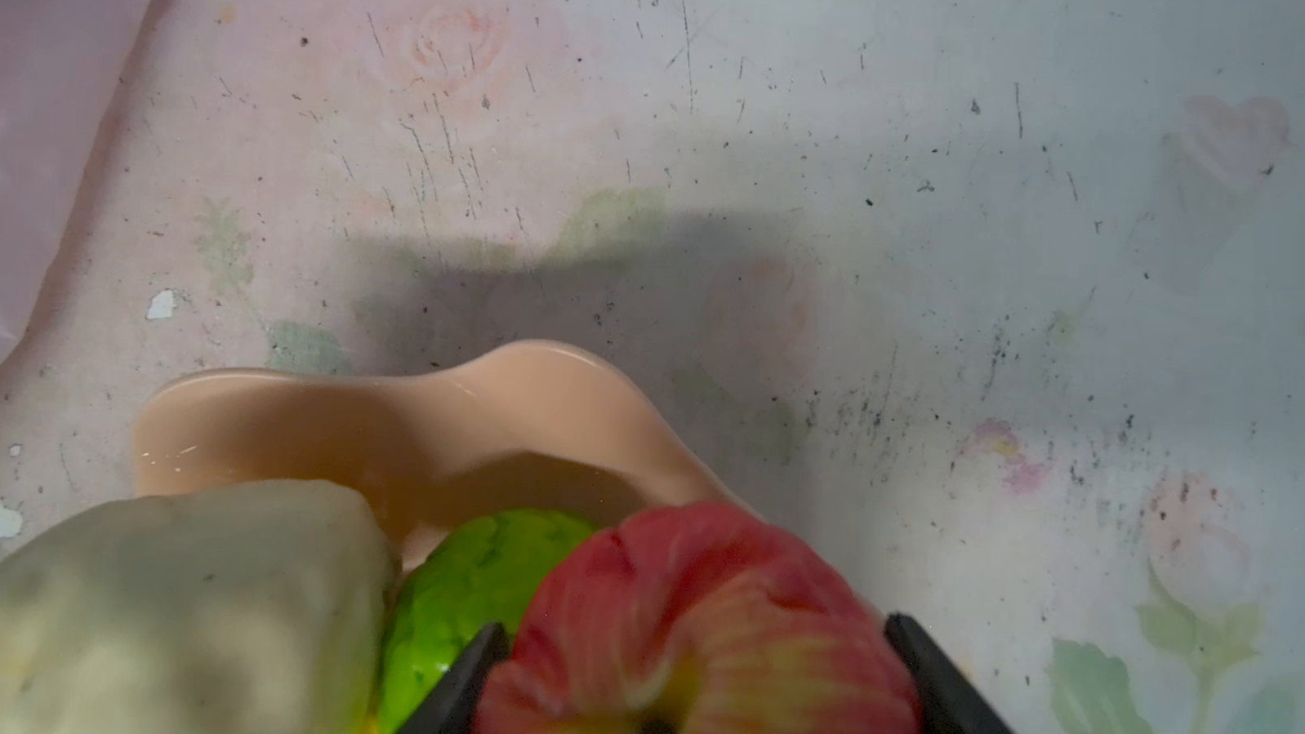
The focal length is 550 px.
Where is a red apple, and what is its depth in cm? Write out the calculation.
Location: (690, 621)
Opposite edges: (513, 651), (892, 651)
Size in pixels = 892 - 513 = 379 px
True size ≈ 5.2 cm
Depth = focal length × true size / size in pixels = 550 × 5.2 / 379 = 7.5 cm
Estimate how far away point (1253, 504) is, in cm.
18.7
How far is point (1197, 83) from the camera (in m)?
0.197
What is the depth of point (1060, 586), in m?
0.187
